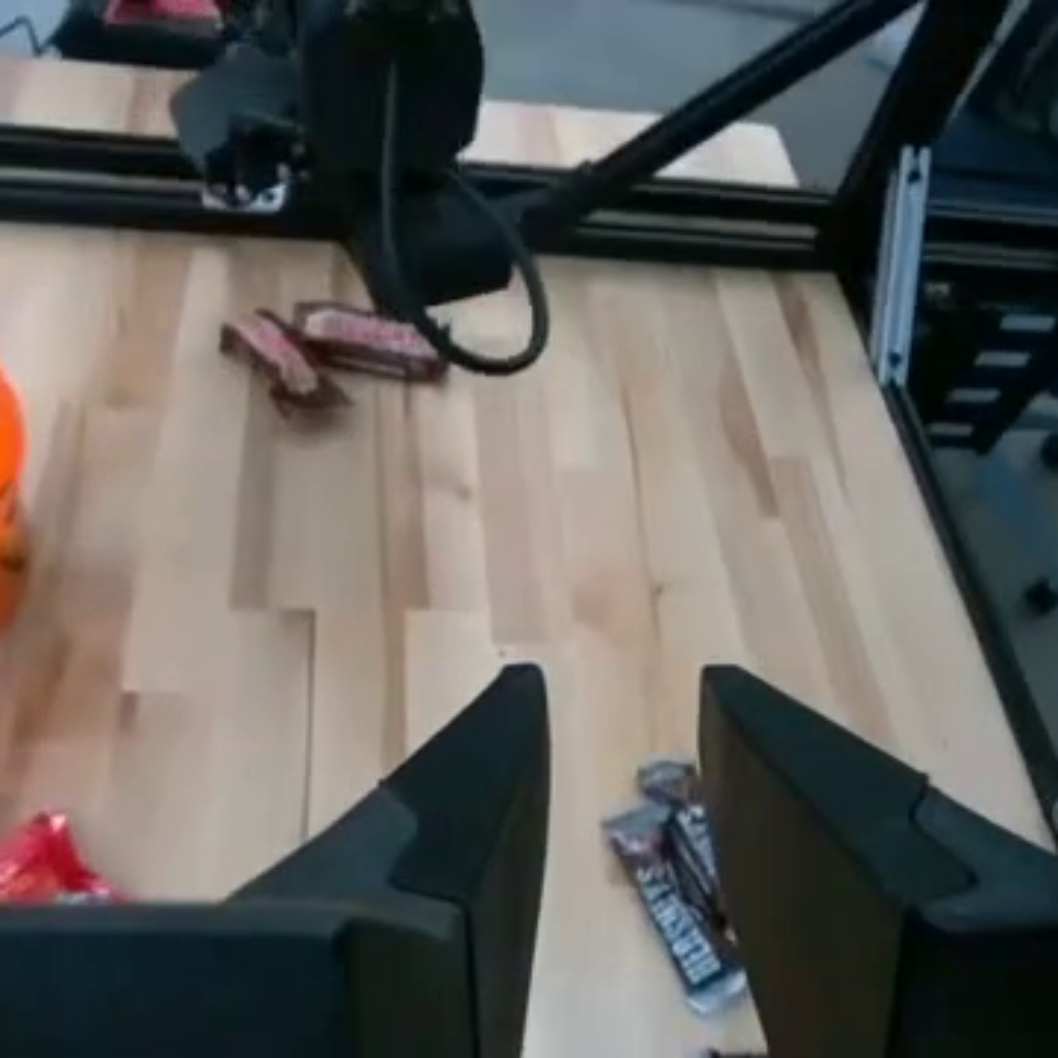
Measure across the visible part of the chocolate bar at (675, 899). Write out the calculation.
True span ~ 8.7 cm
Opposite edges: (632, 812), (727, 1004)
Span in pixels = sqrt((727 - 632)**2 + (1004 - 812)**2) = 214 px
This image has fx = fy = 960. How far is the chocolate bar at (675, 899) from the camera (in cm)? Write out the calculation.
Distance = focal length * true span / span in pixels = 960 * 8.7 / 214 = 39.0 cm
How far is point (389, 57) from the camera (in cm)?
30.1
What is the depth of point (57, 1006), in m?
0.036
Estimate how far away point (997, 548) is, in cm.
170.0
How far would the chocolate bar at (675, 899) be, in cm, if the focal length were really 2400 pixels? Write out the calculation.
Distance = focal length * true span / span in pixels = 2400 * 8.7 / 214 = 97.6 cm
